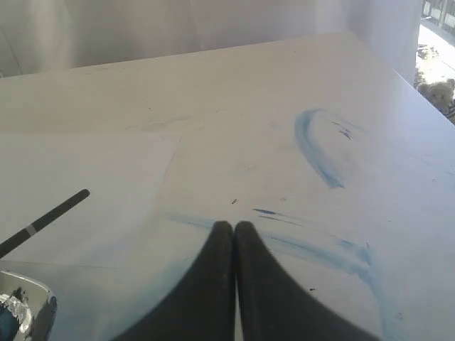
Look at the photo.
the brush handle located at x=46, y=219 depth value	32.0 cm
the paper located at x=85, y=171 fingertip range	35.1 cm
side offset the brush handle located at x=46, y=219	left 16.2 cm
